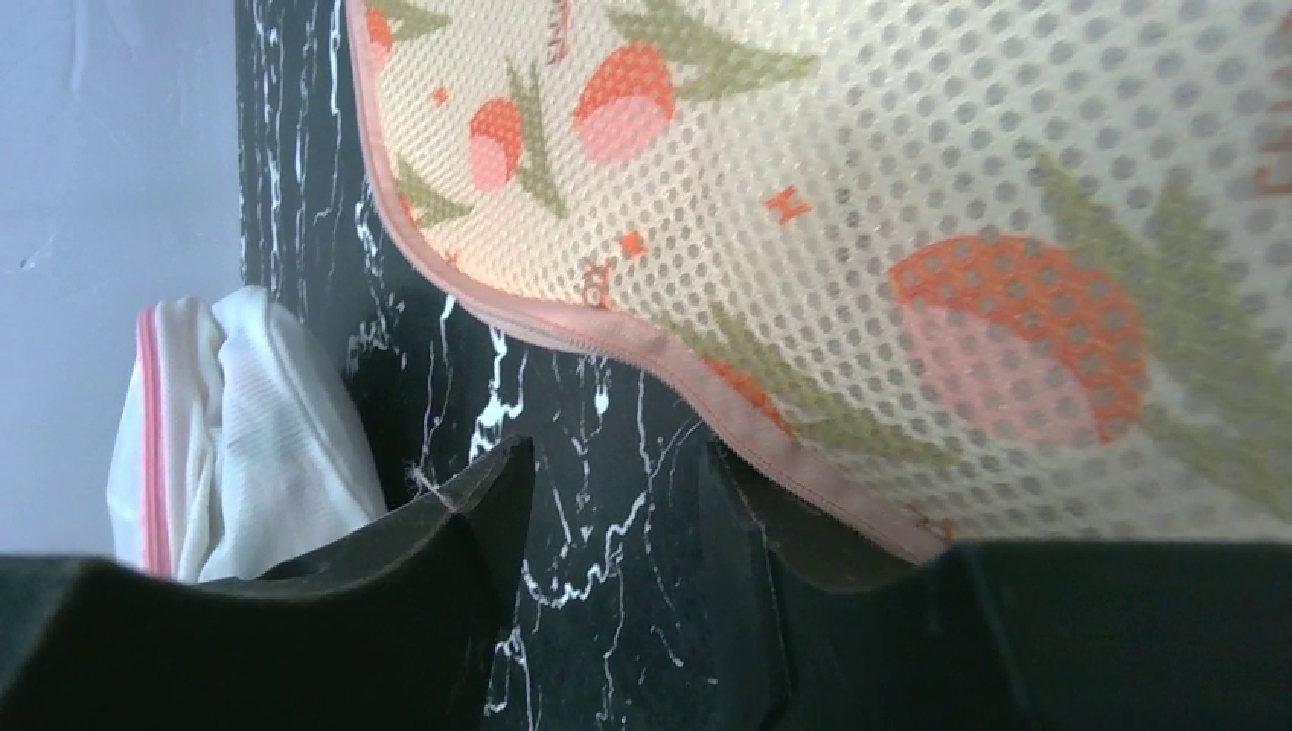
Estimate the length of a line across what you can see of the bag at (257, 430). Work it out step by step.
Physical size ~ 10.4 cm
Opposite edges: (112, 458), (355, 412)
Apparent size = sqrt((355 - 112)**2 + (458 - 412)**2) = 247 px
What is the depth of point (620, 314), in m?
0.122
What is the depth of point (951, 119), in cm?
7.6
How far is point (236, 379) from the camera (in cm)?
25.7
